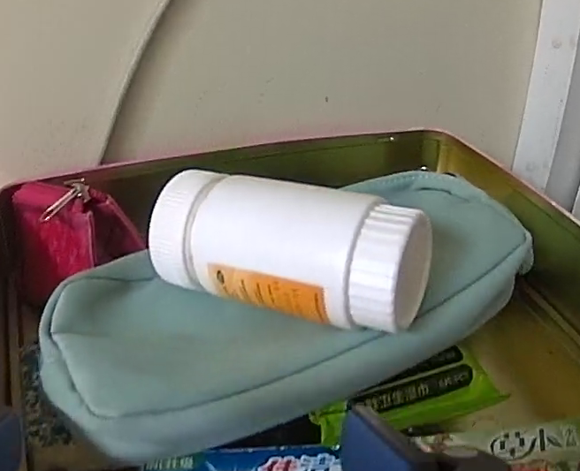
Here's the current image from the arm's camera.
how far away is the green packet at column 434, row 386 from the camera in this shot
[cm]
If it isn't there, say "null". 27.4 cm
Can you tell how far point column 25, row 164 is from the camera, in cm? 36.5 cm
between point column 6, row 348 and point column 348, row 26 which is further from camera point column 348, row 26
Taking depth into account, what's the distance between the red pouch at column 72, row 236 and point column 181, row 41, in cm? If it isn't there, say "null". 14.1 cm
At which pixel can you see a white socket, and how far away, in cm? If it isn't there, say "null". null
